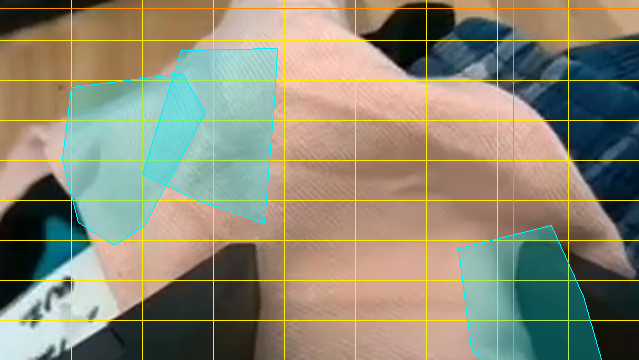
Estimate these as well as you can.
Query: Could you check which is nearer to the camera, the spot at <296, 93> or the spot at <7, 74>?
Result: The spot at <296, 93>.
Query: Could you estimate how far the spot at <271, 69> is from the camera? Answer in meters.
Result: 0.117 m.
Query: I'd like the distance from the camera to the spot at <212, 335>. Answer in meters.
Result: 0.080 m.
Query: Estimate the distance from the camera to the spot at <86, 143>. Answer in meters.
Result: 0.137 m.
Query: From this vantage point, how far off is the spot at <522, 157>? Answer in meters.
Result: 0.109 m.
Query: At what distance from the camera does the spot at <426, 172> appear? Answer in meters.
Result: 0.111 m.
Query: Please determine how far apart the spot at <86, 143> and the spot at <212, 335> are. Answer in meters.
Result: 0.071 m.
